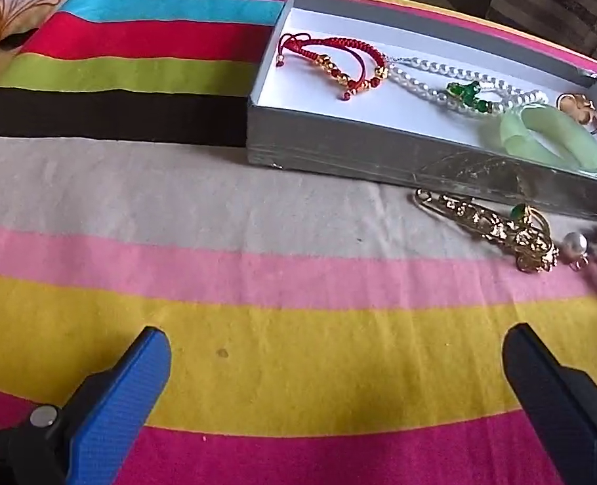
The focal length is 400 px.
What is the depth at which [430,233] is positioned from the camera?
0.560 ft

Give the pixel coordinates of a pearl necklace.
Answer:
[444, 78]

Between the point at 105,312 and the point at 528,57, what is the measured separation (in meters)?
0.348

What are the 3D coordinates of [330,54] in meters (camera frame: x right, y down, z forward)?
(0.020, -0.128, 0.255)

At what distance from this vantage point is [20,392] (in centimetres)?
10.8

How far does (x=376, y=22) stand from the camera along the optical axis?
27.3 cm

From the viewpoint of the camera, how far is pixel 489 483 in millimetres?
107

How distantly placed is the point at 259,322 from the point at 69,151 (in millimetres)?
130

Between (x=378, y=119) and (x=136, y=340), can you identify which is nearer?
(x=136, y=340)

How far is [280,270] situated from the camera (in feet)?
0.497

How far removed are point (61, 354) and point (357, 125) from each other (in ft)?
0.469

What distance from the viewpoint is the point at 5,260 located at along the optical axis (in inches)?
5.36

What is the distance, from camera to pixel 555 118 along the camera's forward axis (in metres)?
0.224

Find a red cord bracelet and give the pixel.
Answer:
(332, 55)

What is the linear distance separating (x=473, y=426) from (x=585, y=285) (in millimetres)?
101

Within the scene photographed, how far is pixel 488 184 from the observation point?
177 millimetres

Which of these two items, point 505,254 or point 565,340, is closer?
point 565,340

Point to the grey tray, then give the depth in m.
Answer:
(339, 153), 0.173 m

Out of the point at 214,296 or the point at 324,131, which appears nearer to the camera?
the point at 214,296

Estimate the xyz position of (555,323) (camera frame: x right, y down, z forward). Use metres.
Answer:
(0.110, 0.037, 0.147)
